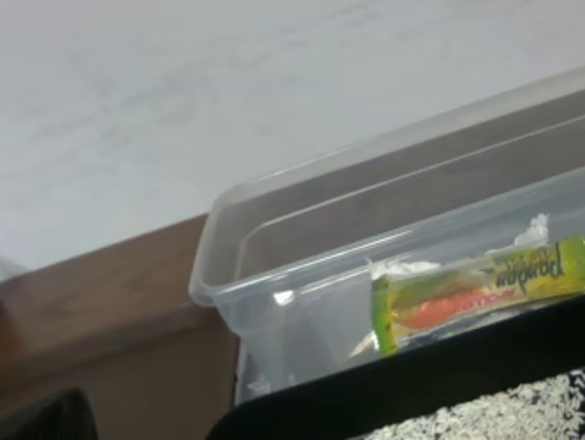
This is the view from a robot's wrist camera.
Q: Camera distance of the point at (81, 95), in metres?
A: Maybe 0.588 m.
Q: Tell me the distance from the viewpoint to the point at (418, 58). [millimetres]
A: I'd estimate 557 mm.
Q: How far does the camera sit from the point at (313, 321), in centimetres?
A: Approximately 31.5 cm.
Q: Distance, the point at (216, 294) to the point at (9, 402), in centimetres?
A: 27.2 cm or so.
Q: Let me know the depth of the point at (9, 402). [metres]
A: 0.468 m.
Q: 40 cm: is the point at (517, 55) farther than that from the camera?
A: yes
